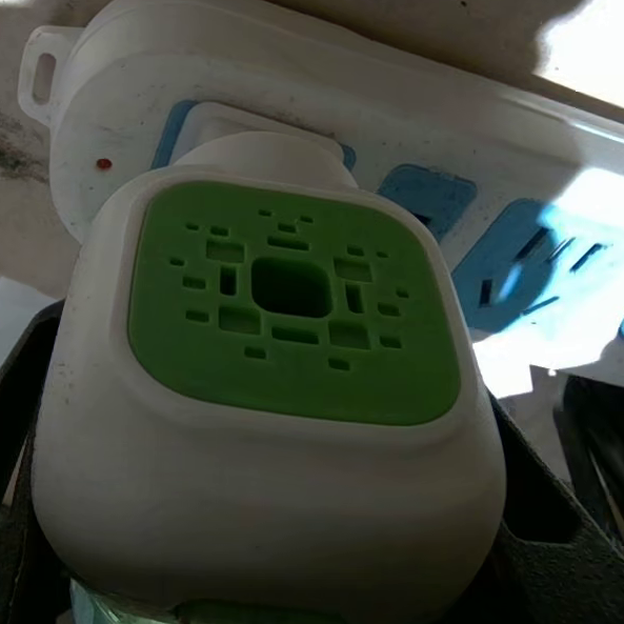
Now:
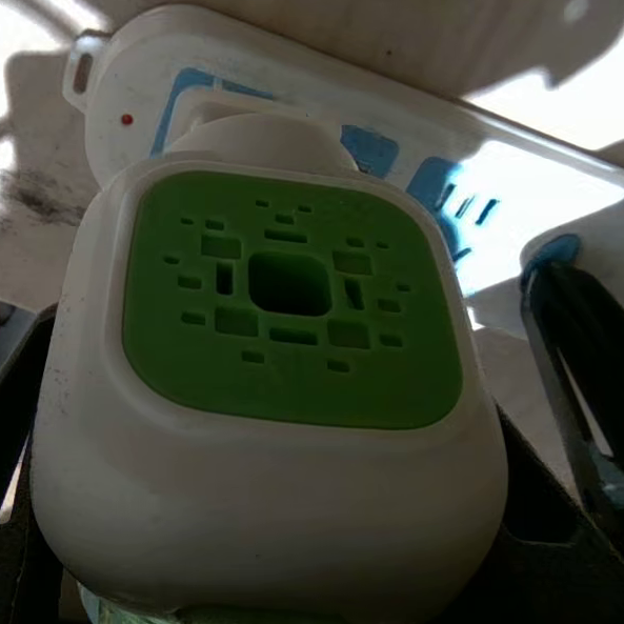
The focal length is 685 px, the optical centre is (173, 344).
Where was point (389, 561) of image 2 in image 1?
on the gripper
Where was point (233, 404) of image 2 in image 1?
on the gripper
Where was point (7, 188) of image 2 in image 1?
out of view
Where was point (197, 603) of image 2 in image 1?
on the gripper
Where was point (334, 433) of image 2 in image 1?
on the gripper
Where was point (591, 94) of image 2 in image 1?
out of view
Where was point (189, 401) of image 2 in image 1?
on the gripper
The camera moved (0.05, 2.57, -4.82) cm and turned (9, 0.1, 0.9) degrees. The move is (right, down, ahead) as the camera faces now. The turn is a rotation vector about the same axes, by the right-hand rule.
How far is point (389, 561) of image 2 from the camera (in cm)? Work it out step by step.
Same point in image 1: it moves with the camera, so can't triangulate
Depth ≈ 7.1 cm
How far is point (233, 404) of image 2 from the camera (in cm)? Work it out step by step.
Same point in image 1: it moves with the camera, so can't triangulate
Depth ≈ 7.1 cm
